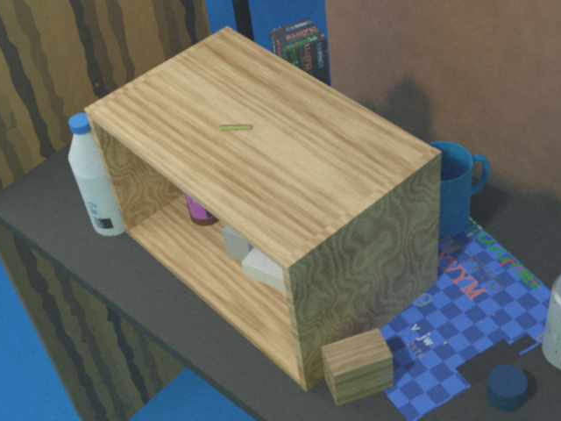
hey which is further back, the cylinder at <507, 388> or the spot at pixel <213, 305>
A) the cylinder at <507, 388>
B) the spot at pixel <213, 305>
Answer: B
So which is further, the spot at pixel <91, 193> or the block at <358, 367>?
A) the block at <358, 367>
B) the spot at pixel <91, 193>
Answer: B
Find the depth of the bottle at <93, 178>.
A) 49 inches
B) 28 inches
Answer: A
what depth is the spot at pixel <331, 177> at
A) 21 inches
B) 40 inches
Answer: B
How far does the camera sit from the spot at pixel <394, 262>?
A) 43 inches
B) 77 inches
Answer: A
